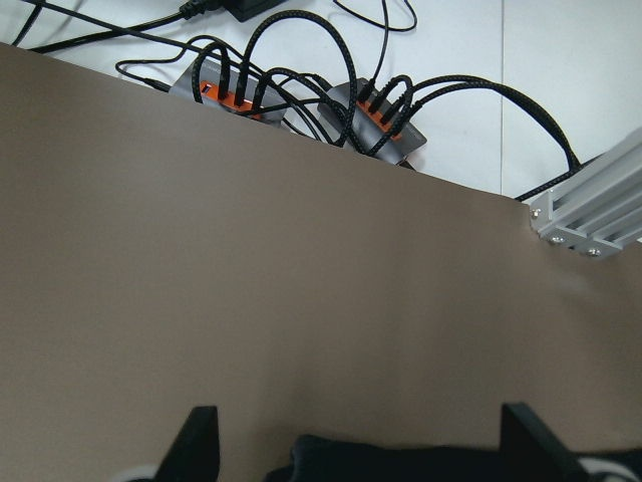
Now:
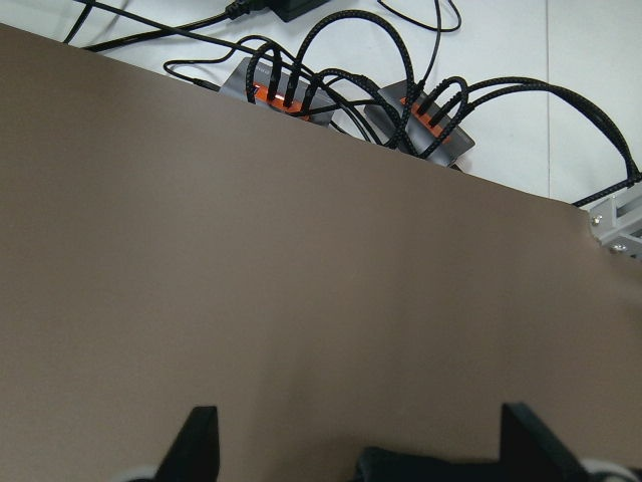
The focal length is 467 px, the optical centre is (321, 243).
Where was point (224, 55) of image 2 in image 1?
[176, 55]
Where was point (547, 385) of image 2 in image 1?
[481, 372]
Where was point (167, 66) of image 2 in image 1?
[119, 66]
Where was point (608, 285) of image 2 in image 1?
[545, 276]
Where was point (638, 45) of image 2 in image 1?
[592, 43]
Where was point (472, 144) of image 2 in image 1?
[424, 141]
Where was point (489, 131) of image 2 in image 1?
[441, 128]
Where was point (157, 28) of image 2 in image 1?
[109, 29]
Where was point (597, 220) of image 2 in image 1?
[536, 213]
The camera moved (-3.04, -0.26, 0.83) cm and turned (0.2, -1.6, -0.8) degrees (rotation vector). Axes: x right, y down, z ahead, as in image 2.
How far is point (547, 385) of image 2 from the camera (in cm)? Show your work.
Same point in image 1: (481, 372)
Lens distortion: small
With the camera's turn undone = (481, 372) rotated by (-0.2, 1.6, 0.8) degrees = (494, 377)
Disparity in x = 494 − 547 = -53 px
Pixels from centre = 494 − 321 = 173 px
Depth = (focal length × move right − pixels from centre × move ahead) / disparity = (467 × (-3.04) − 173 × 0.83) / (-53) = (-1419.68 − 143.59) / (-53) = -1563.27 / (-53) = 29.5 cm
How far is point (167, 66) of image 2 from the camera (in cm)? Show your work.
Same point in image 1: (119, 66)
Lens distortion: small
With the camera's turn undone = (119, 66) rotated by (-0.2, 1.6, 0.8) degrees = (137, 67)
Disparity in x = 137 − 167 = -30 px
Pixels from centre = 137 − 321 = -184 px
Depth = (focal length × move right − pixels from centre × move ahead) / disparity = (467 × (-3.04) − (-184) × 0.83) / (-30) = (-1419.68 − (-152.72)) / (-30) = -1266.96 / (-30) = 42.2 cm
